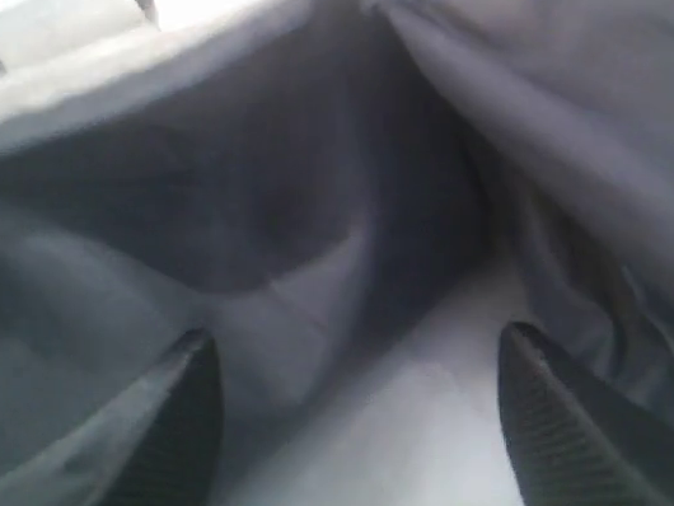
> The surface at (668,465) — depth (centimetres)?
about 7.3 cm
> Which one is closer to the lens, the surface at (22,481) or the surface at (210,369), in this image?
the surface at (22,481)
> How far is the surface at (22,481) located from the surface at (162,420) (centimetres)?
about 2.0 cm
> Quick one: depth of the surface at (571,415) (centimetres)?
about 8.7 cm
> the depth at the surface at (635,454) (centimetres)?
about 7.6 cm
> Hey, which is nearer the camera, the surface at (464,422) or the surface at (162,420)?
the surface at (162,420)
